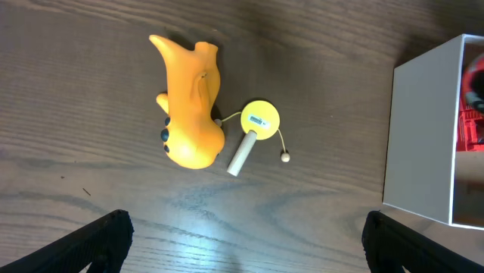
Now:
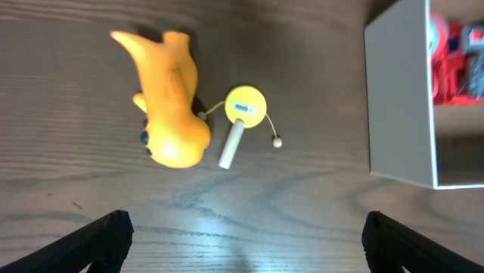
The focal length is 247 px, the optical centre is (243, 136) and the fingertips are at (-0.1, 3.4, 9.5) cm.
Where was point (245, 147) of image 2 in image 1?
[254, 158]
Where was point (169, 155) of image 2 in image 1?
[184, 154]
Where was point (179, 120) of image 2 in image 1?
[198, 124]
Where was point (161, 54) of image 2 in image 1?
[191, 60]
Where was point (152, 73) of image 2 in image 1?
[180, 77]
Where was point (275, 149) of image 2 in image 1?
[282, 164]
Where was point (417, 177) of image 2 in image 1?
[431, 212]
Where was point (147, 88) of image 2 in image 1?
[172, 90]
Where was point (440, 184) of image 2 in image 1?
[454, 222]
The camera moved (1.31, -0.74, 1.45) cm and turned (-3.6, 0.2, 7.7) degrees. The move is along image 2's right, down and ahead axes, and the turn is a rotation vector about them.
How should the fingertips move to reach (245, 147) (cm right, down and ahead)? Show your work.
In image 1: (254, 158)
Lens distortion: small
Without the rotation = (254, 158) rotated by (3.6, -0.2, -7.7) degrees = (255, 141)
Disparity in x = 255 - 245 = 10 px
Pixels from centre = 255 - 243 = 12 px
Depth = (focal length * move right - pixels from centre * move ahead) / disparity = (247 * 1.31 - 12 * 1.45) / 10 = (323.57 - 17.4) / 10 = 306.17 / 10 = 30.6 cm
Right of the camera = (x - centre x) * depth / focal length = (245 - 243) * 30.6 / 247 = 0.2 cm
Down from the camera = (y - centre y) * depth / focal length = (147 - 136) * 30.6 / 247 = 1.4 cm
Offset = (right, down, depth) - fingertips = (0.2, 1.4, 30.6) - (-0.1, 3.4, 9.5) = (0.3, -2.0, 21.1) cm
Would the fingertips close on that exact spot? no
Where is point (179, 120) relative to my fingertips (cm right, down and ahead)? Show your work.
In image 1: (198, 124)
Lens distortion: small
Without the rotation = (198, 124) rotated by (3.6, -0.2, -7.7) degrees = (195, 115)
Disparity in x = 195 - 179 = 16 px
Pixels from centre = 195 - 243 = -48 px
Depth = (focal length * move right - pixels from centre * move ahead) / disparity = (247 * 1.31 - (-48) * 1.45) / 16 = (323.57 - (-69.6)) / 16 = 393.17 / 16 = 24.6 cm
Right of the camera = (x - centre x) * depth / focal length = (179 - 243) * 24.6 / 247 = -6.4 cm
Down from the camera = (y - centre y) * depth / focal length = (120 - 136) * 24.6 / 247 = -1.6 cm
Offset = (right, down, depth) - fingertips = (-6.4, -1.6, 24.6) - (-0.1, 3.4, 9.5) = (-6.3, -5.0, 15.1) cm
Would the fingertips close on that exact spot? no
